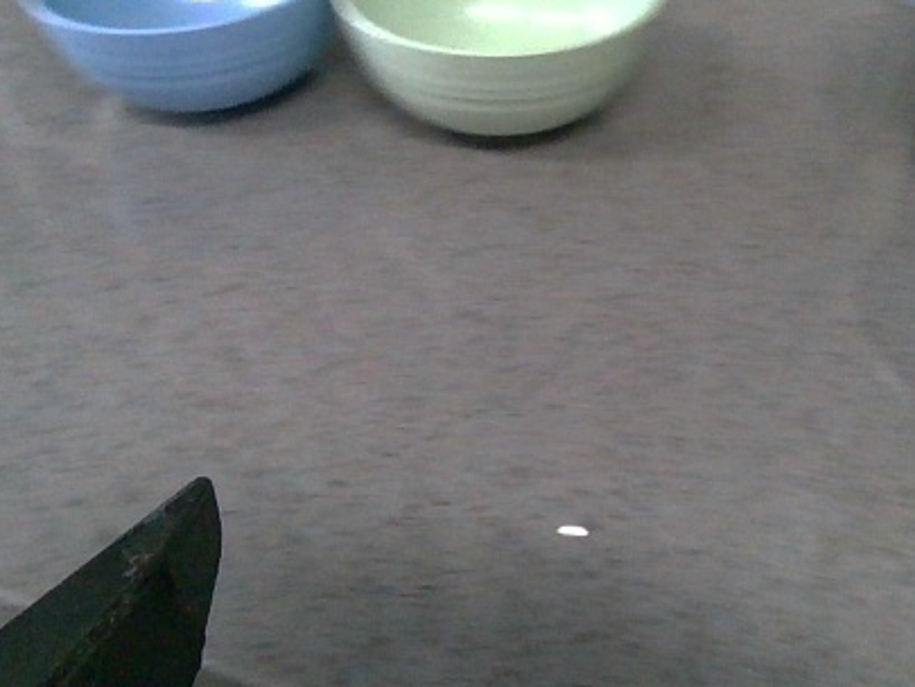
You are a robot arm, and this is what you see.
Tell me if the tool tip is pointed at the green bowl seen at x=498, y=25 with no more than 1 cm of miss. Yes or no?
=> no
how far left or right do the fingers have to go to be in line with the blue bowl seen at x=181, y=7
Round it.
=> The left/right displacement of the blue bowl seen at x=181, y=7 relative to the tool tip is 16 cm left.
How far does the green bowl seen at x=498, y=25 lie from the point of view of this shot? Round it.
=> The camera's distance to the green bowl seen at x=498, y=25 comes out to 43 cm.
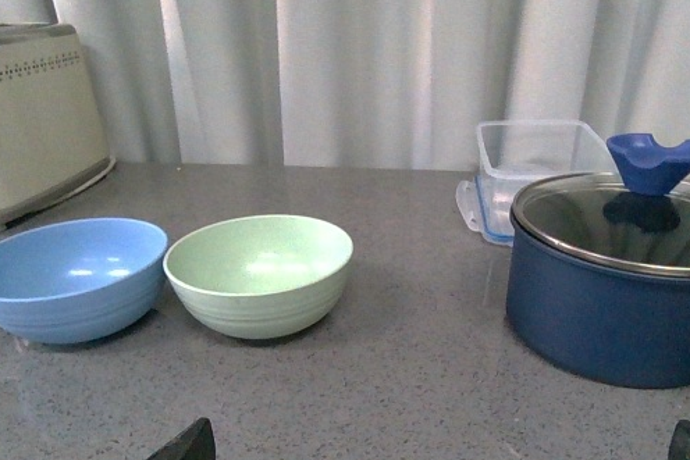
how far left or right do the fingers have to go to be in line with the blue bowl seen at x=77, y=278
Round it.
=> The left/right displacement of the blue bowl seen at x=77, y=278 relative to the tool tip is 26 cm left.
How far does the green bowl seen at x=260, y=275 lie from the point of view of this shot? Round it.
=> The camera's distance to the green bowl seen at x=260, y=275 comes out to 46 cm.
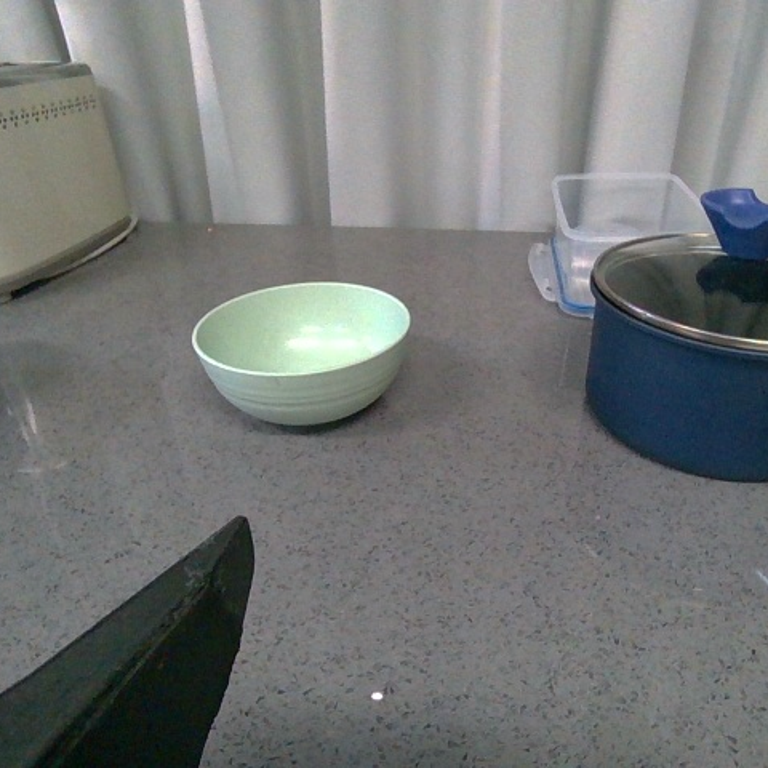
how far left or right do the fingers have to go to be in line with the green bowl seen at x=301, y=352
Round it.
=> The left/right displacement of the green bowl relative to the tool tip is 12 cm left.
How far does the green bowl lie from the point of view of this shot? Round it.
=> The camera's distance to the green bowl comes out to 46 cm.
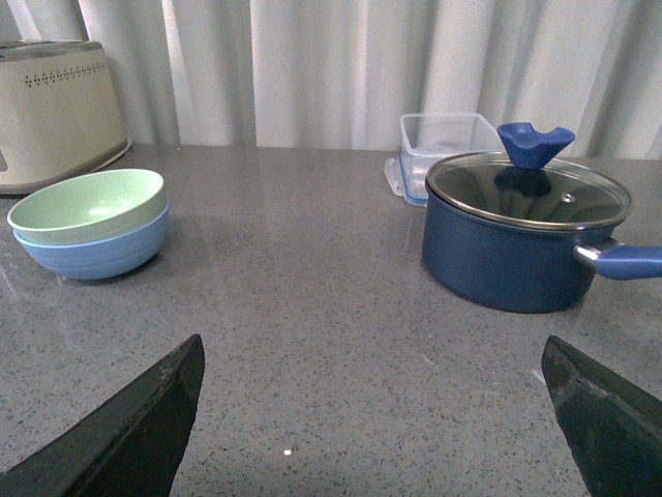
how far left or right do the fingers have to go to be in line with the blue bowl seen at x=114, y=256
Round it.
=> The left/right displacement of the blue bowl seen at x=114, y=256 relative to the tool tip is 20 cm left.
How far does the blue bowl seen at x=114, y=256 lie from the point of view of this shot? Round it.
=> The camera's distance to the blue bowl seen at x=114, y=256 comes out to 36 cm.
